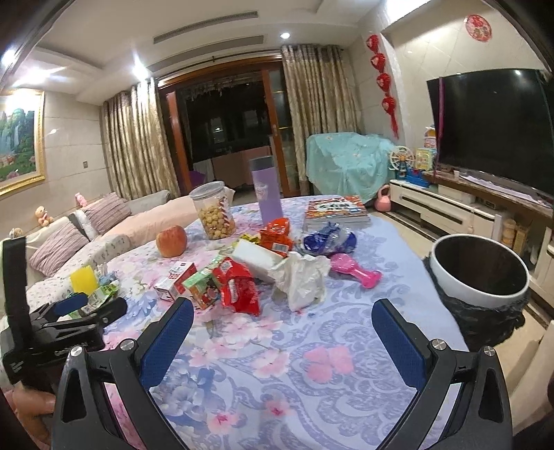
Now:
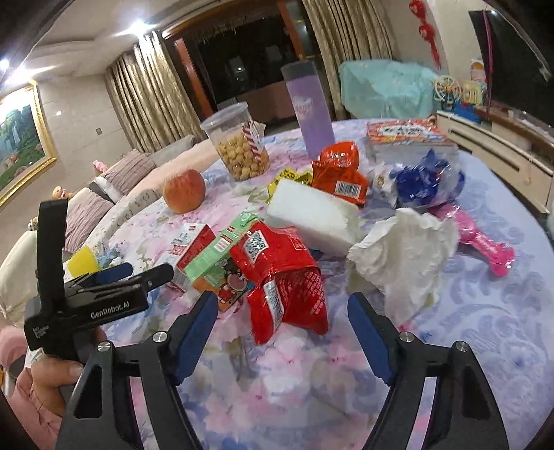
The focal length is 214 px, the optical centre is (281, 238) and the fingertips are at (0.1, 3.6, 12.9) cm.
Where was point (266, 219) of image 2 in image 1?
[231, 257]
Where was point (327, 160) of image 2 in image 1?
[270, 229]
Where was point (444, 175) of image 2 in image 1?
[334, 236]
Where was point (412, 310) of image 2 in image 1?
[301, 302]
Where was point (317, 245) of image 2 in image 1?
[257, 274]
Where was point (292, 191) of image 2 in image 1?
[246, 247]
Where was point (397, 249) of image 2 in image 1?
[291, 270]
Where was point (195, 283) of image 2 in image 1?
[190, 288]
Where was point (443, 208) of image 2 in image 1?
[336, 255]
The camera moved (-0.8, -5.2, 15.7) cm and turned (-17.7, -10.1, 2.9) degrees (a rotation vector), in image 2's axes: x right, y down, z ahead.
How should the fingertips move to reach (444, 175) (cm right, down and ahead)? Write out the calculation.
Same point in image 1: (334, 236)
Lens distortion: too large to triangulate
Depth by eye ~ 14.8 cm
Right of the camera ~ 15.0 cm
Down from the camera ~ -5.8 cm
Offset = (right, down, depth) - fingertips = (15.0, -5.8, 14.8) - (0.1, 3.6, 12.9) = (14.9, -9.4, 1.9) cm
Between the fingers? no
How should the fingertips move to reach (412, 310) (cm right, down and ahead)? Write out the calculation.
Same point in image 1: (301, 302)
Lens distortion: too large to triangulate
Depth by eye ~ 11.8 cm
Right of the camera ~ 8.8 cm
Down from the camera ~ 4.9 cm
Offset = (right, down, depth) - fingertips = (8.8, 4.9, 11.8) - (0.1, 3.6, 12.9) = (8.7, 1.3, -1.1) cm
Between the fingers? no
